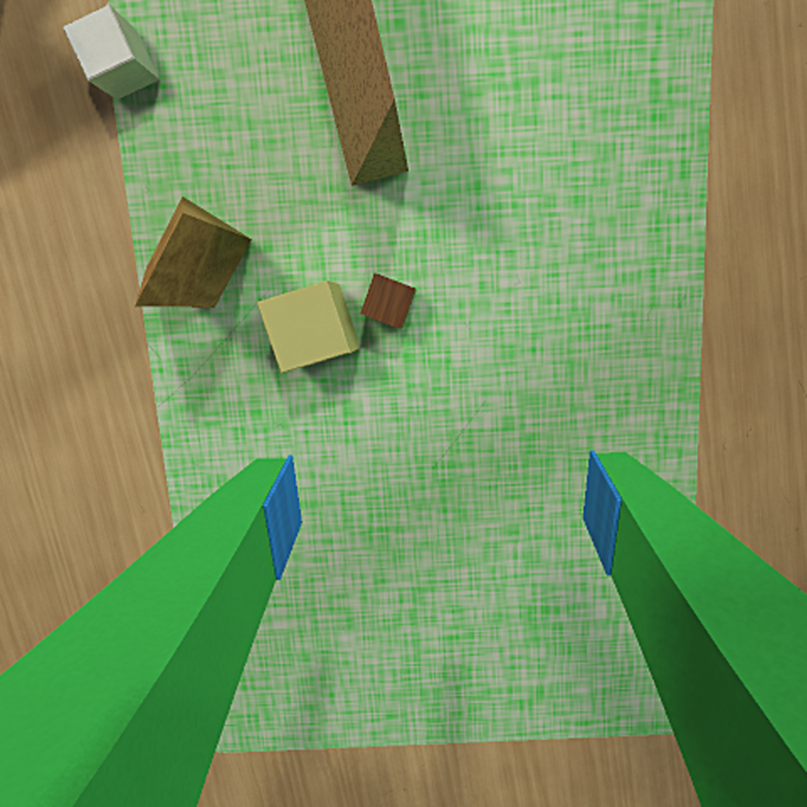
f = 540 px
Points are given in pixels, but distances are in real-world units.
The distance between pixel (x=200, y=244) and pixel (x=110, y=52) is 9.9cm.
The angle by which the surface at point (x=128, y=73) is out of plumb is 0°.
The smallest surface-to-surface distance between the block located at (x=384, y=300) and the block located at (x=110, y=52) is 13.9cm.
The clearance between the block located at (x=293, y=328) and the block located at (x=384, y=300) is 0.8cm.
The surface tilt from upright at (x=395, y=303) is 90°.
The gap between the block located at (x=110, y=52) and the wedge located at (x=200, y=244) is 5.2cm.
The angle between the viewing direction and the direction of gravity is 10°.
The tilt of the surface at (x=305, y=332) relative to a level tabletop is 0°.
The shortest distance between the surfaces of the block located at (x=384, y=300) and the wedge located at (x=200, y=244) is 6.6cm.
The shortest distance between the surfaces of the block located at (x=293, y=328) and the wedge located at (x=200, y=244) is 2.7cm.
